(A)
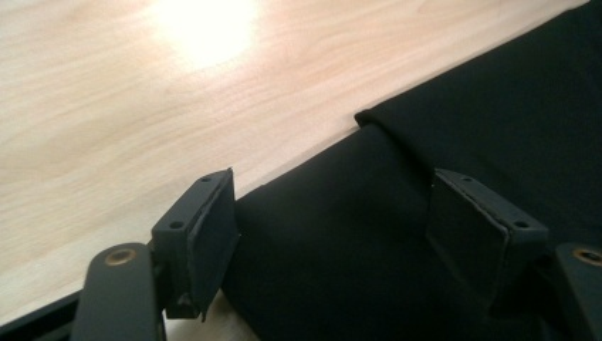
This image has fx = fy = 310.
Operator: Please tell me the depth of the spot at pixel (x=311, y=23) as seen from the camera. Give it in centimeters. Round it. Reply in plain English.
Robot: Around 19 cm.
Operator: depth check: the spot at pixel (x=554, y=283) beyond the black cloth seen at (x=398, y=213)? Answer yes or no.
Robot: no
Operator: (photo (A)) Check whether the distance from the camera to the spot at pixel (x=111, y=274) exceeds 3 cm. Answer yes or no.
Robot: yes
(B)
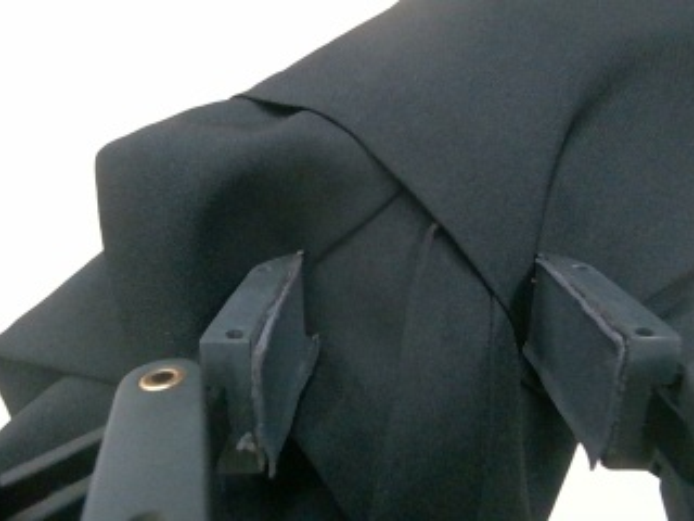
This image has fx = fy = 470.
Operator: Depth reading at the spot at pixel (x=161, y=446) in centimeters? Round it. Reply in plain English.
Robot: The camera is 5 cm from the spot at pixel (x=161, y=446).
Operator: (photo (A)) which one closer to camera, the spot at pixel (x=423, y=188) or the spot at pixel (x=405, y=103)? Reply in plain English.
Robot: Closer: the spot at pixel (x=423, y=188)
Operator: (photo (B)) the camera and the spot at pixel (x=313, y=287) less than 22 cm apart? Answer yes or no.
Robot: yes
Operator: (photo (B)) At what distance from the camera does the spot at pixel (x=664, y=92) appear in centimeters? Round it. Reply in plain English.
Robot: Estimated at 14 cm.
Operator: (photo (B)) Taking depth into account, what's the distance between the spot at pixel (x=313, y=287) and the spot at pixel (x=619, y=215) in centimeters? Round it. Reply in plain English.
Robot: Roughly 9 cm in a straight line.
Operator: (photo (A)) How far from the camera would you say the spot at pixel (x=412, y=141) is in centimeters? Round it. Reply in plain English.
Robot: About 15 cm.
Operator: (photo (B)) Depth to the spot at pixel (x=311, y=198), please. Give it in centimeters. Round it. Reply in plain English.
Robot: Roughly 10 cm from the viewpoint.
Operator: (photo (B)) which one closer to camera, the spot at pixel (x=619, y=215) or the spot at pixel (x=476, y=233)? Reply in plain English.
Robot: Closer: the spot at pixel (x=476, y=233)
